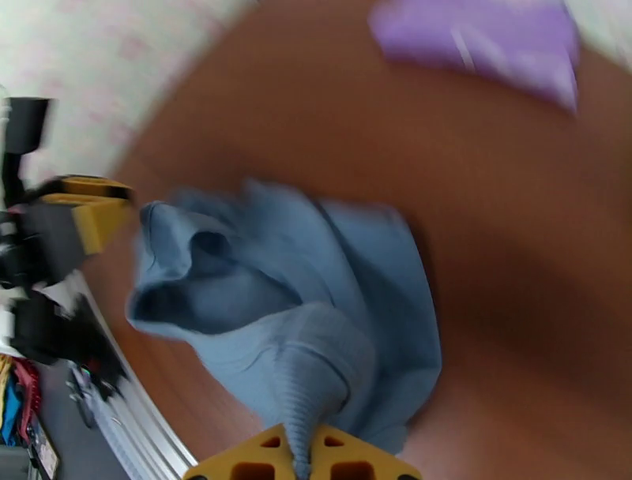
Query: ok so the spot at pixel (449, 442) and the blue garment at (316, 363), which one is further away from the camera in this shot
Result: Probably the spot at pixel (449, 442).
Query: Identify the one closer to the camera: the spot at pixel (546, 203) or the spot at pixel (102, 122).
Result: The spot at pixel (546, 203) is closest.
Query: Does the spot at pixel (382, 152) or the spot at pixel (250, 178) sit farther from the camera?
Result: The spot at pixel (250, 178), by depth.
